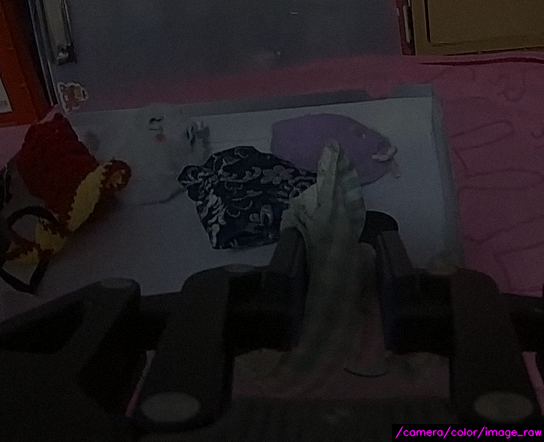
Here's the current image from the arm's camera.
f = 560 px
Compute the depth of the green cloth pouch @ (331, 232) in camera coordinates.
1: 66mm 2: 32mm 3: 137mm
3
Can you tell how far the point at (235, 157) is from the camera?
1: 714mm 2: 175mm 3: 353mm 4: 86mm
3
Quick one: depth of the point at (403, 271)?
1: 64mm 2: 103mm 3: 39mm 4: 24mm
2
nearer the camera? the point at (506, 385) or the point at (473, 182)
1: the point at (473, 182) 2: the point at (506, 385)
2
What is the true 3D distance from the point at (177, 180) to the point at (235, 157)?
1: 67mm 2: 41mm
2
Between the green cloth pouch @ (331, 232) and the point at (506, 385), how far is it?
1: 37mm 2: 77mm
2
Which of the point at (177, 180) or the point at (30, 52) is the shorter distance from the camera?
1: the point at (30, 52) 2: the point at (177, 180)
2
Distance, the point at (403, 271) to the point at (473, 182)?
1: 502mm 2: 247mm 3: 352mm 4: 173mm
2
